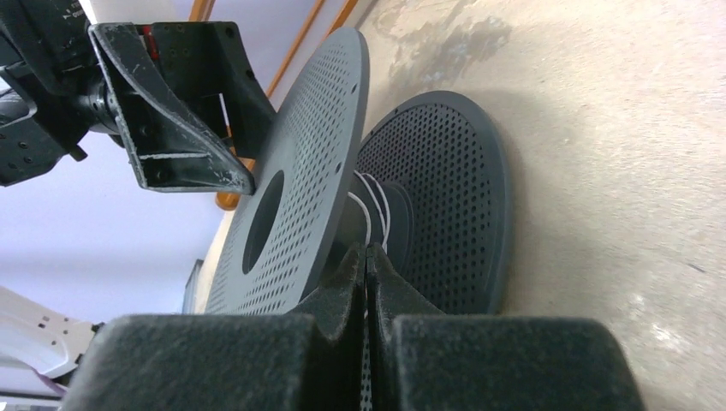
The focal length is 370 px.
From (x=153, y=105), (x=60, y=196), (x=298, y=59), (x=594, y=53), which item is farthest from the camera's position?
(x=60, y=196)

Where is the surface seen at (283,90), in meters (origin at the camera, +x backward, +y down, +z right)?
(-0.627, -0.205, -0.146)

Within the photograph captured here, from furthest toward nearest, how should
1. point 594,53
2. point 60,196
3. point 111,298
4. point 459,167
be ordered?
point 111,298, point 60,196, point 459,167, point 594,53

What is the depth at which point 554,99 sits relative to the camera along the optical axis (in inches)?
5.69

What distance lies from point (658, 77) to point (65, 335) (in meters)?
0.658

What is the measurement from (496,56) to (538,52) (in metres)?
0.027

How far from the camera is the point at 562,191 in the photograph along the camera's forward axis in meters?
0.128

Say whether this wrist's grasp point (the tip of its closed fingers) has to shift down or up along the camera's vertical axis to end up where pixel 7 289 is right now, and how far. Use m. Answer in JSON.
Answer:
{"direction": "down", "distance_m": 0.082}

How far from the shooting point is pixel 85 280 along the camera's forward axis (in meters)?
0.774

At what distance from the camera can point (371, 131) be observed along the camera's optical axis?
0.259 m

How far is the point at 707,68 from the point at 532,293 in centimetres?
8.1

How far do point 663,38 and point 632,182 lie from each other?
4.9cm

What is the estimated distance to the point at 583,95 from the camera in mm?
134

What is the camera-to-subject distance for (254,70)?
25.47 inches

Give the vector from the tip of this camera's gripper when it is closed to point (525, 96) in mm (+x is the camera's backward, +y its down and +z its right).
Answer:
(-9, -65, 68)

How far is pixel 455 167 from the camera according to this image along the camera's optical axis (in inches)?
6.60

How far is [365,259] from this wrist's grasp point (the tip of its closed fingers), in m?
0.025

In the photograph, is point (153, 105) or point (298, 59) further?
point (298, 59)

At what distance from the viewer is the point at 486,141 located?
6.20 inches

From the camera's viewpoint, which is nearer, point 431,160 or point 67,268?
point 431,160

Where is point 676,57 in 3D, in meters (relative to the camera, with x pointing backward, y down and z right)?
(-0.111, -0.046, 0.093)

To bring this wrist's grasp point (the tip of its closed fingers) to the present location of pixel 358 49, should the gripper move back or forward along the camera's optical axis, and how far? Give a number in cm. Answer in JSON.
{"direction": "back", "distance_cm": 2.0}

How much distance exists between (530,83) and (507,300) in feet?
0.305

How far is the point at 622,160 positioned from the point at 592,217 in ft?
0.065

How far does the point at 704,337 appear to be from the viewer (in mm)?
85

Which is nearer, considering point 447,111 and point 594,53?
point 594,53

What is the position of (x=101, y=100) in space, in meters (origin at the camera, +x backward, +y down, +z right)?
(-0.275, -0.083, -0.201)
